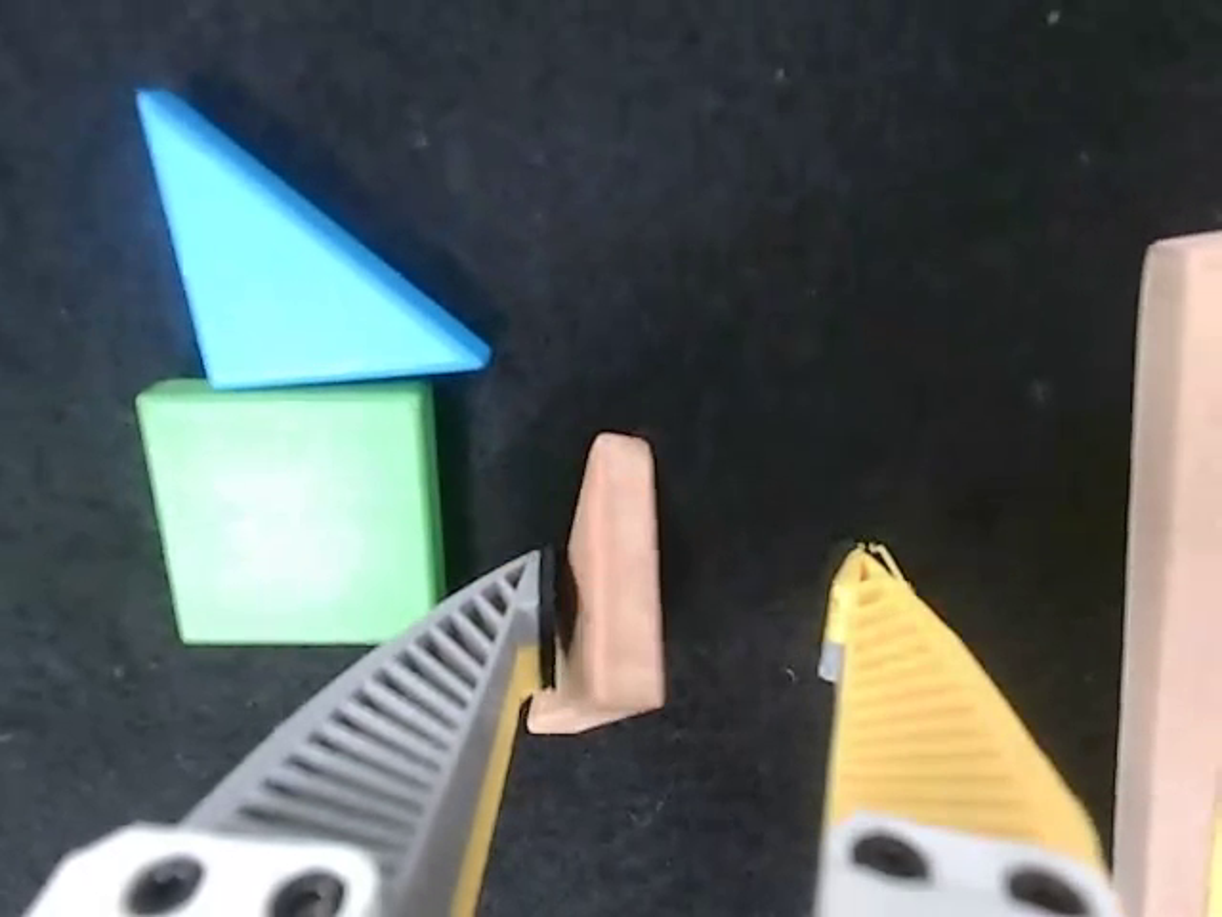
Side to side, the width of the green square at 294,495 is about 35 mm.
